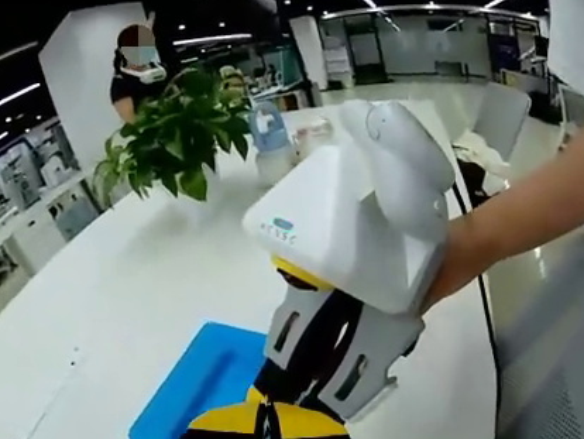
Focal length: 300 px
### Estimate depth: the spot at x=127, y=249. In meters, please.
0.65

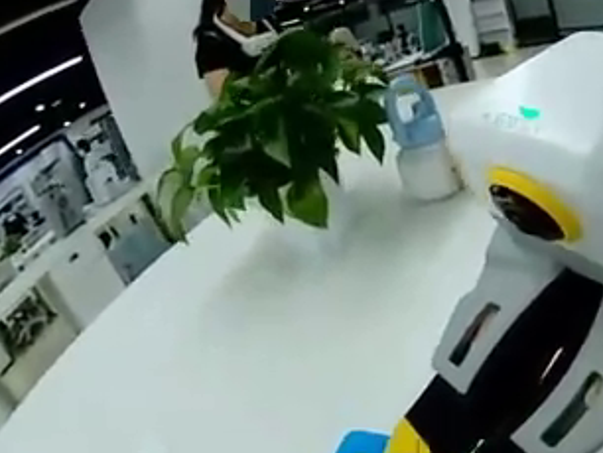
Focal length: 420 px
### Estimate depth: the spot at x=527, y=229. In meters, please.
0.10

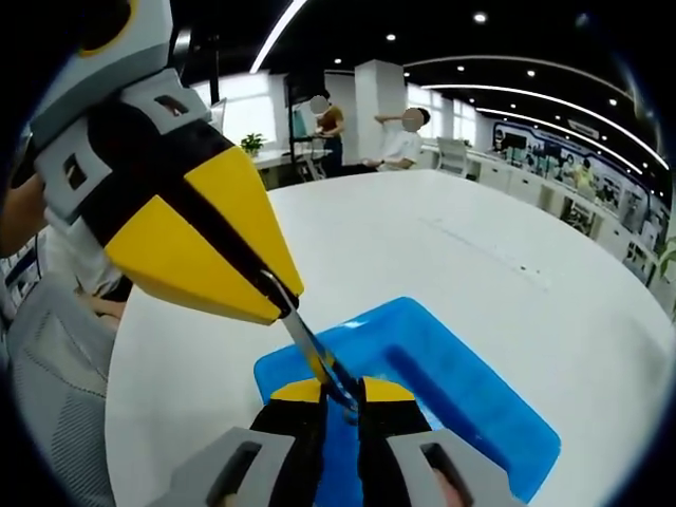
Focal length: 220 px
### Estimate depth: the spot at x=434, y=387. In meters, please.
0.14

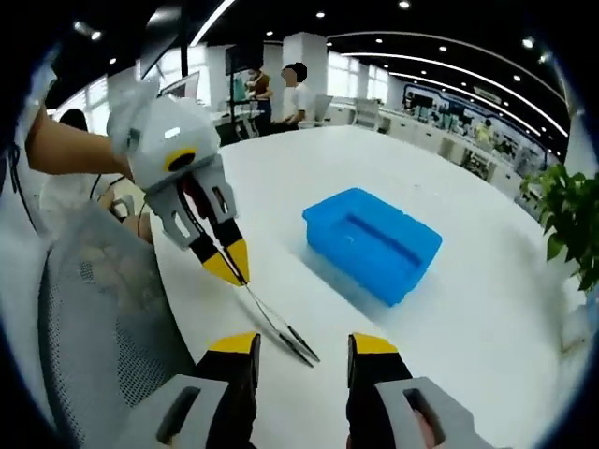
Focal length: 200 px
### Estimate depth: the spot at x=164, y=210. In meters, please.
0.14

